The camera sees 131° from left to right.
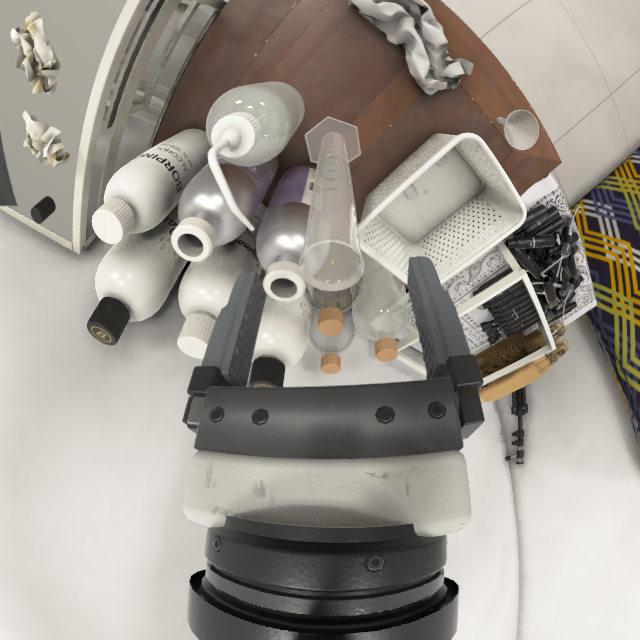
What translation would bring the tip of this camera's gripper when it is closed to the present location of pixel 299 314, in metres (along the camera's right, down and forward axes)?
(-0.029, 0.014, 0.183)

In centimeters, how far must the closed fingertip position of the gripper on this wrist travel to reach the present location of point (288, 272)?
8.3

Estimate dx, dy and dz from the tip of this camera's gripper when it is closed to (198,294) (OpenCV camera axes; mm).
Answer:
(-120, -3, 116)

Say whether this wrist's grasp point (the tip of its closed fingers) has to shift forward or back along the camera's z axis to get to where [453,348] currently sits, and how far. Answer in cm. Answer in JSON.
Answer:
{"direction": "back", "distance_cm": 4.6}

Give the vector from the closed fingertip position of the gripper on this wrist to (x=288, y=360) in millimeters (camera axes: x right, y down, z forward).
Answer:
(-41, 64, 173)

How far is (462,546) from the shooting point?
0.396 metres

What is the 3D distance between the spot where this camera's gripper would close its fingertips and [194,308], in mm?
176

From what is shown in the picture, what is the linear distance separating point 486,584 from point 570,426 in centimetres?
52.4

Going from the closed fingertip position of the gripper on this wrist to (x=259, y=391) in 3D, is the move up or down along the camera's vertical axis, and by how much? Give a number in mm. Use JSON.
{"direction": "down", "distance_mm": 40}

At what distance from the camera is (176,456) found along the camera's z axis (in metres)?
0.242

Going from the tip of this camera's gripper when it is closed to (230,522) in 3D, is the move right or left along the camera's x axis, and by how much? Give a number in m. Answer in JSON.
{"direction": "left", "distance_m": 0.026}

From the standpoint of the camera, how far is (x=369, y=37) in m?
0.189

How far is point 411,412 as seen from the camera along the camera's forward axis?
63mm

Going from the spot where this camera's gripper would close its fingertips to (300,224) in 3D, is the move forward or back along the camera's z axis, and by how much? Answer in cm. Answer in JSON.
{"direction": "forward", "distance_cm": 9.4}

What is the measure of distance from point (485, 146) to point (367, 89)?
0.481 ft

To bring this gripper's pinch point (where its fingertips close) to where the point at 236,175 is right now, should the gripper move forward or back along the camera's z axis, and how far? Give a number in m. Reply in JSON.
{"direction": "forward", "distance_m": 0.078}

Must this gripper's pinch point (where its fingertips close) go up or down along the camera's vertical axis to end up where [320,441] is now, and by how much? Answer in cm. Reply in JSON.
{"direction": "down", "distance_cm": 4.9}

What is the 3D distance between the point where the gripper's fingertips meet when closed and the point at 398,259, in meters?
0.251

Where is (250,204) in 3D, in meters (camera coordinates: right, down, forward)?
(-0.059, -0.098, 0.218)

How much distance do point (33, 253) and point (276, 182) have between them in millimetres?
348
